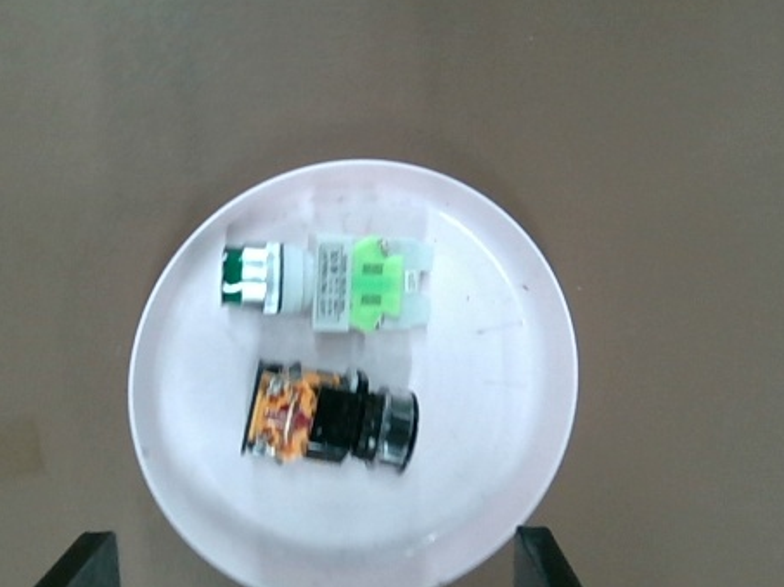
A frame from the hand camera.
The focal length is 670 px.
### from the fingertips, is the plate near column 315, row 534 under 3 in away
No.

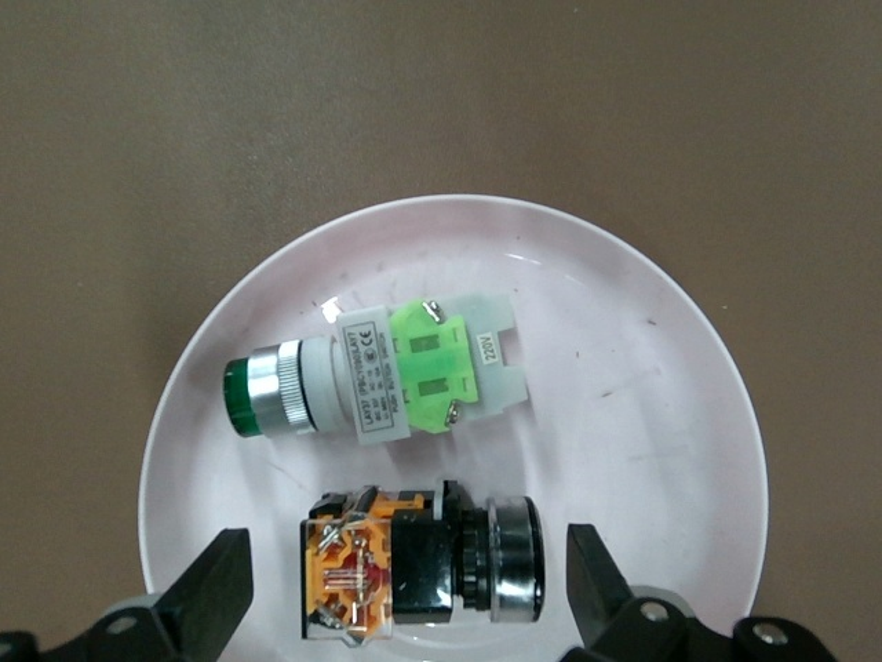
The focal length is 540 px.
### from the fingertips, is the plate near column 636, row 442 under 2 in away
No.

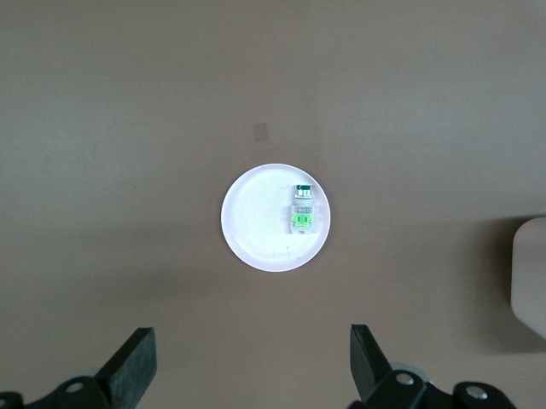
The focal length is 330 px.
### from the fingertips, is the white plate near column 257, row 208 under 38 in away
Yes.

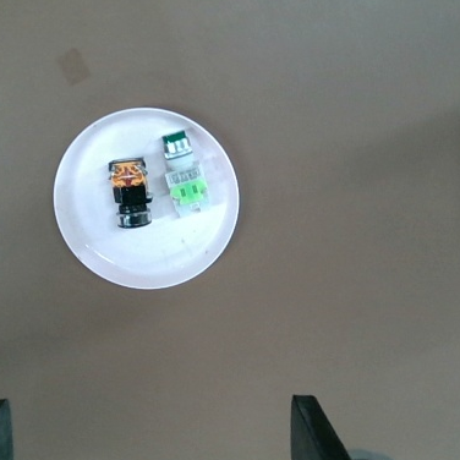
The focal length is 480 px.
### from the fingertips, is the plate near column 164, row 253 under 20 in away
Yes.

